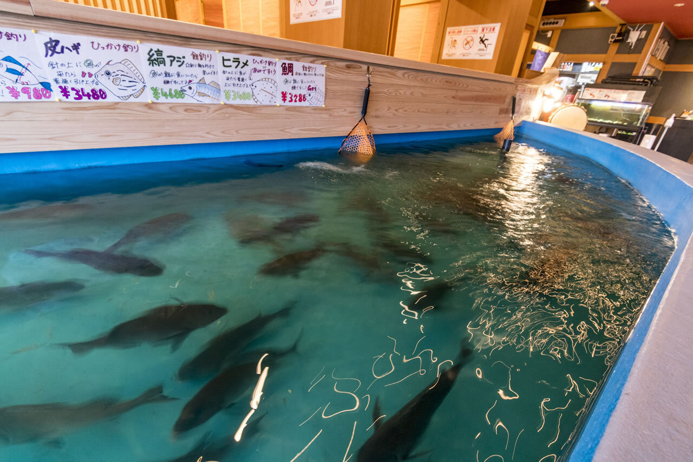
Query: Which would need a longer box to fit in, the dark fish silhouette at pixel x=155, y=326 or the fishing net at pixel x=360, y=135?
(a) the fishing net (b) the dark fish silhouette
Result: a
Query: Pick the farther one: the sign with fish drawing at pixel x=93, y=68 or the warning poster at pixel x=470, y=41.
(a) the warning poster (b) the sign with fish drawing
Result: a
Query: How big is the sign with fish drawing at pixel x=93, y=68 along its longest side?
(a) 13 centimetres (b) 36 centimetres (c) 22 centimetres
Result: b
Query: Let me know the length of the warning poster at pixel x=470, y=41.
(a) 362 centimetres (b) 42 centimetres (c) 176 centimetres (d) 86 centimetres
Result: b
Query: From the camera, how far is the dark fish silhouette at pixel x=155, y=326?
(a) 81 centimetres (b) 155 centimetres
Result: a
